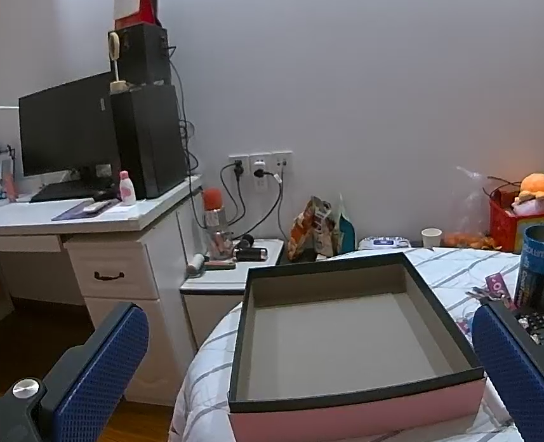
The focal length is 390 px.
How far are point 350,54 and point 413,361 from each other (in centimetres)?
114.6

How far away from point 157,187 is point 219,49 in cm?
55.9

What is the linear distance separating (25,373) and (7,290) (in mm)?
810

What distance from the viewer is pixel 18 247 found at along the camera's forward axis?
1.137 metres

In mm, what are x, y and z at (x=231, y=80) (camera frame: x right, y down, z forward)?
(-156, -513, 1373)

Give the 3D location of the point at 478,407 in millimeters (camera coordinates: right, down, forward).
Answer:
(188, 179, 300)

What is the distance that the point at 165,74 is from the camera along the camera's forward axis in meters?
1.306

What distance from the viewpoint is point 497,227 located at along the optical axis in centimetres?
127.3

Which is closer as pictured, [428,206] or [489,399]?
[489,399]

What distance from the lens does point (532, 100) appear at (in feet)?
3.880

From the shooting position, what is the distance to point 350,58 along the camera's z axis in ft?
4.168

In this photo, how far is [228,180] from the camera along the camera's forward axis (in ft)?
4.923

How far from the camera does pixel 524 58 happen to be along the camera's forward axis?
1140 millimetres

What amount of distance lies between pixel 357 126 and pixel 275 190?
386 millimetres

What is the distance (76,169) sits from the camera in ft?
4.656

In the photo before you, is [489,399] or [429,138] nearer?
[489,399]

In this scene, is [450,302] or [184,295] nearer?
[450,302]
